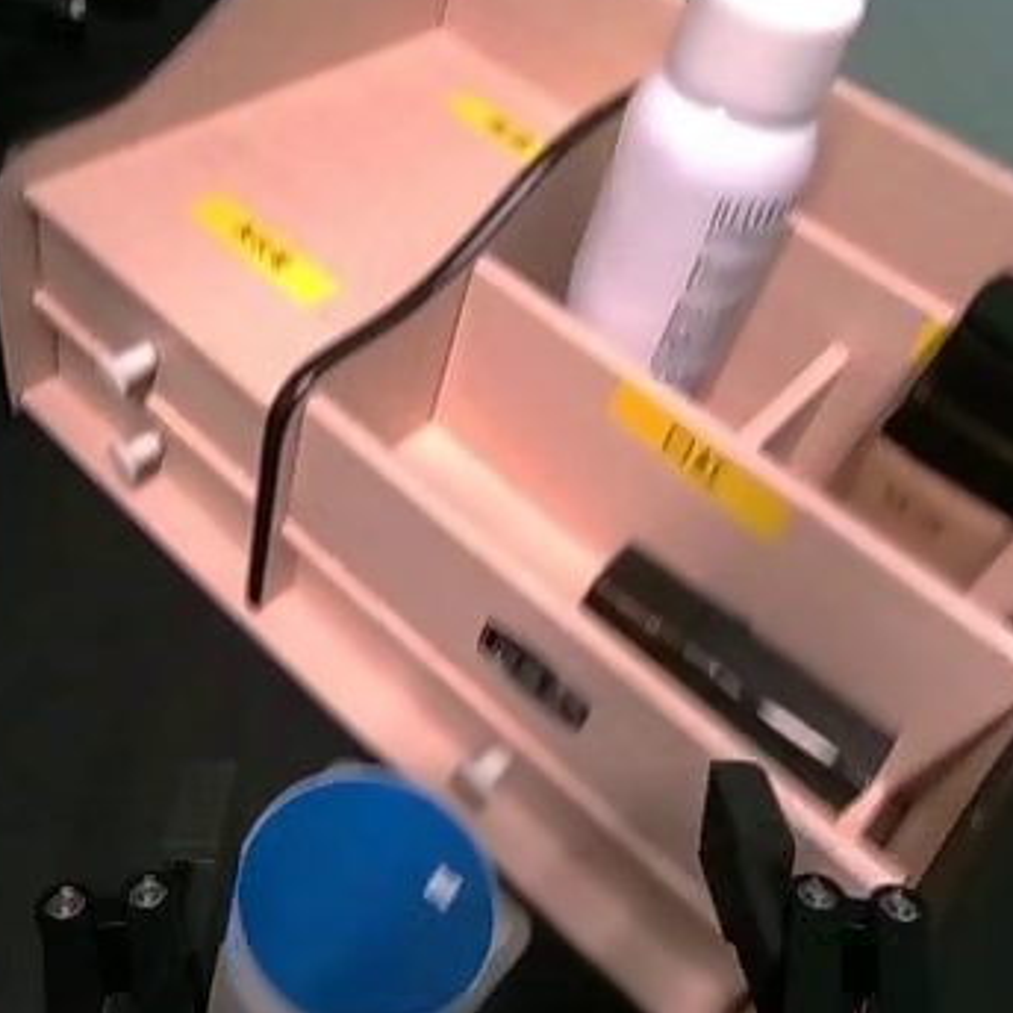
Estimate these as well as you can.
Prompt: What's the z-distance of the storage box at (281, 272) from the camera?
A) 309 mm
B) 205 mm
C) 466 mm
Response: A)

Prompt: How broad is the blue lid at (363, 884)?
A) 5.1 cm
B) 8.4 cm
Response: A)

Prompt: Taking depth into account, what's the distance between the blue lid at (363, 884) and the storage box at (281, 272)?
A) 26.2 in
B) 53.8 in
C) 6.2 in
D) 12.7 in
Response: C)

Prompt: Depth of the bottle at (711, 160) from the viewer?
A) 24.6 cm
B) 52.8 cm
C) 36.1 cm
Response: A)

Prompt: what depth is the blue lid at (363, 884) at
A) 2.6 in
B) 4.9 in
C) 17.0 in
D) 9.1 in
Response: D)

